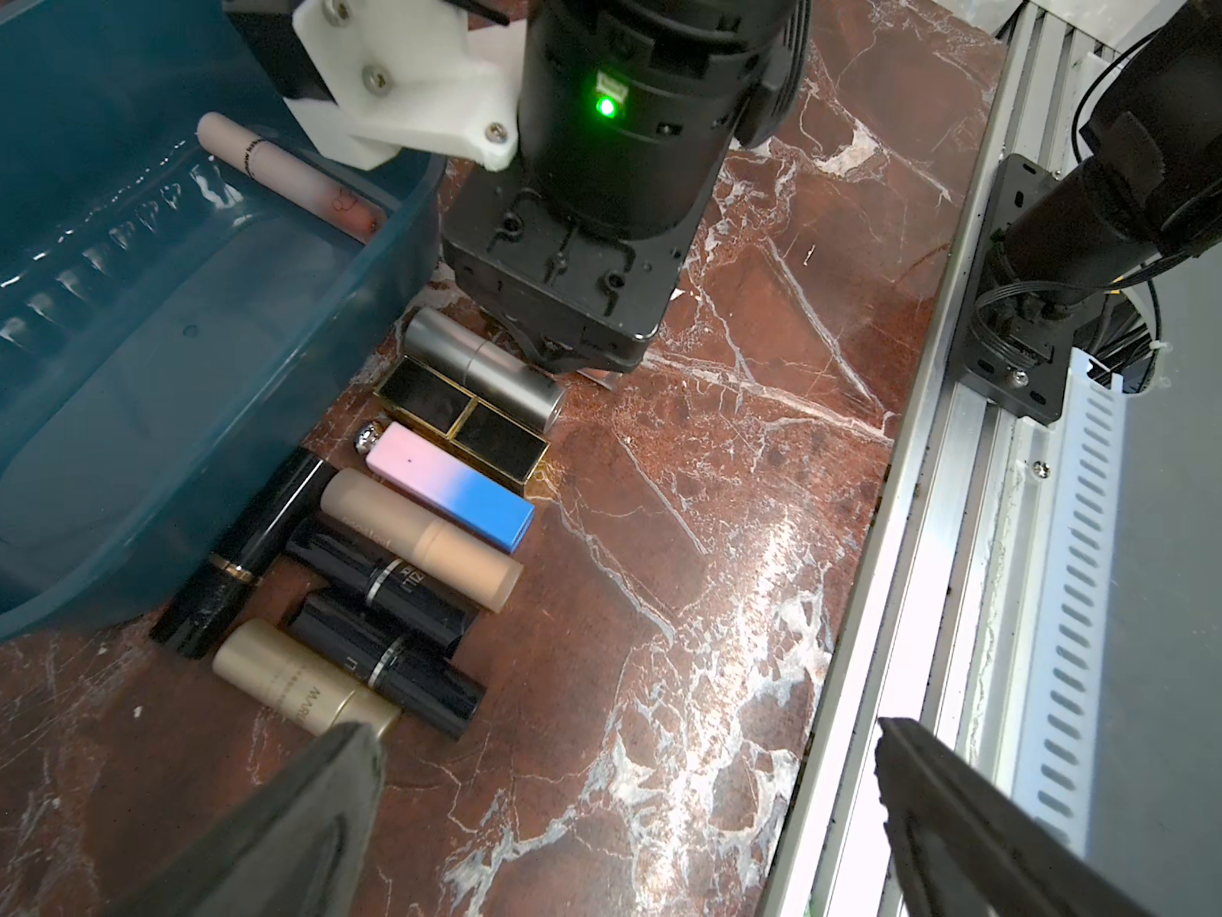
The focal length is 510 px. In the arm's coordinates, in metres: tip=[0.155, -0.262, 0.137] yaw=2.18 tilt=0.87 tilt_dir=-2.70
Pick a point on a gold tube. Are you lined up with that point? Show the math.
Gold tube: at (299, 682)
Where the gripper would land if lowered vertically: (562, 708)
Error right in the image ≈ -0.096 m
Error up in the image ≈ 0.010 m
Image right, in the arm's axes = (cos(yaw), sin(yaw)) = (cos(2.18), sin(2.18)) = (-0.572, 0.820)
Image up, in the arm's axes = (-sin(yaw), cos(yaw)) = (-0.820, -0.572)
Move = error right * image right + error up * image up = -0.096 * (-0.572, 0.820) + 0.010 * (-0.820, -0.572) = (0.047, -0.084) m
Goal = tip + move = (0.155, -0.262) + (0.047, -0.084) = (0.202, -0.346) m
Length of the move = sqrt(0.047^2 + (-0.084)^2) = 0.096 m
Lined up (within 0.02 m)? 0.096 >= 0.02, so no
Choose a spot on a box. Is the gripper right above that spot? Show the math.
Box: at (92, 358)
Where the gripper would land if lowered vertically: (562, 708)
Error right in the image ≈ -0.206 m
Error up in the image ≈ 0.130 m
Image right, in the arm's axes = (cos(yaw), sin(yaw)) = (cos(2.18), sin(2.18)) = (-0.572, 0.820)
Image up, in the arm's axes = (-sin(yaw), cos(yaw)) = (-0.820, -0.572)
Move = error right * image right + error up * image up = -0.206 * (-0.572, 0.820) + 0.130 * (-0.820, -0.572) = (0.011, -0.243) m
Goal = tip + move = (0.155, -0.262) + (0.011, -0.243) = (0.166, -0.505) m
Length of the move = sqrt(0.011^2 + (-0.243)^2) = 0.243 m
Lined up (within 0.02 m)? 0.243 >= 0.02, so no
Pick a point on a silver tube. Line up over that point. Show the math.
Silver tube: at (480, 365)
Where the gripper would land if lowered vertically: (562, 708)
Error right in the image ≈ -0.044 m
Error up in the image ≈ 0.134 m
Image right, in the arm's axes = (cos(yaw), sin(yaw)) = (cos(2.18), sin(2.18)) = (-0.572, 0.820)
Image up, in the arm's axes = (-sin(yaw), cos(yaw)) = (-0.820, -0.572)
Move = error right * image right + error up * image up = -0.044 * (-0.572, 0.820) + 0.134 * (-0.820, -0.572) = (-0.085, -0.113) m
Goal = tip + move = (0.155, -0.262) + (-0.085, -0.113) = (0.070, -0.375) m
Length of the move = sqrt((-0.085)^2 + (-0.113)^2) = 0.141 m
Lined up to begin with (within 0.02 m)? 0.141 >= 0.02, so no
